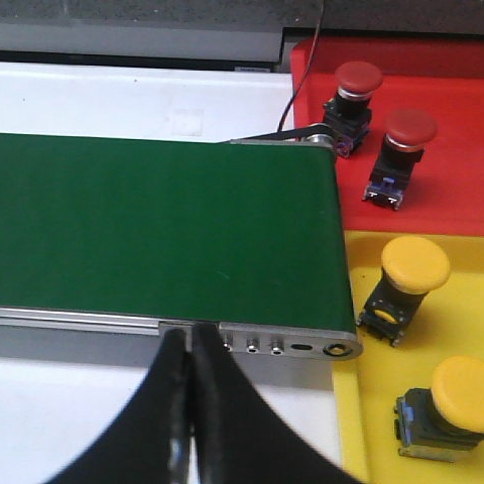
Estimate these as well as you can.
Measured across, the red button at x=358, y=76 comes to 3.5 cm.
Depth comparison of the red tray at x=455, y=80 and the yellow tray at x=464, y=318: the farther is the red tray.
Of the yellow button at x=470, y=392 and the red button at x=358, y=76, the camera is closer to the yellow button.
